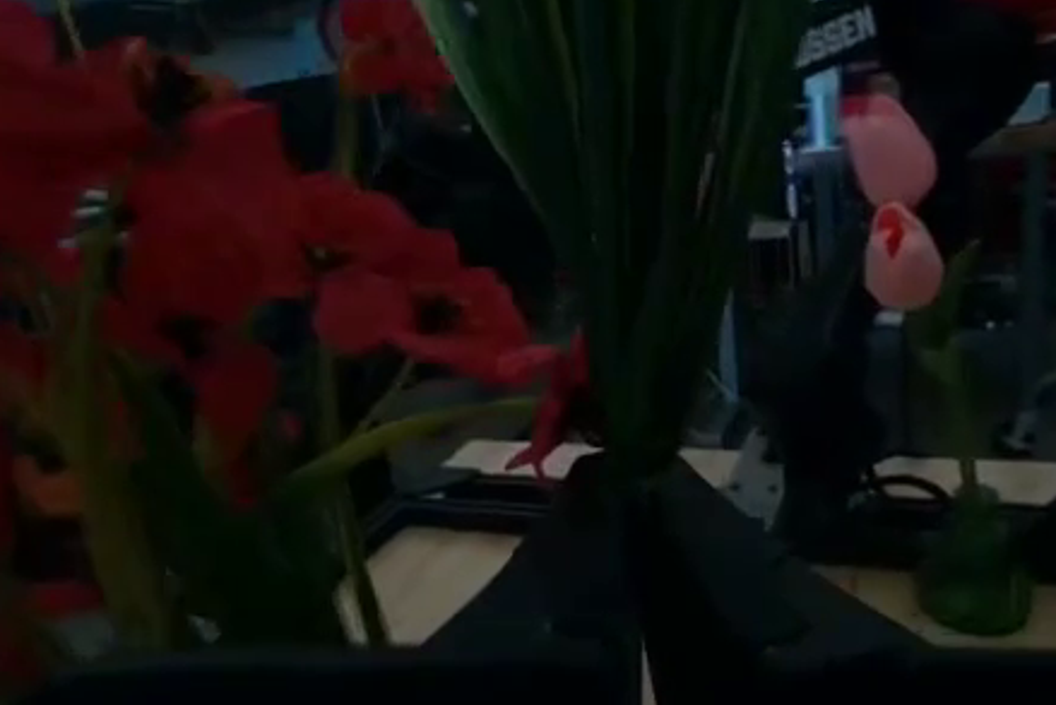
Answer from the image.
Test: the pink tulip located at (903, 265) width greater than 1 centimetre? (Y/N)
Y
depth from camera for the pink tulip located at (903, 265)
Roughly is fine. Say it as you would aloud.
Thirty centimetres
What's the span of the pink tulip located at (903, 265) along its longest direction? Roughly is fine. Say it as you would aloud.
Four centimetres
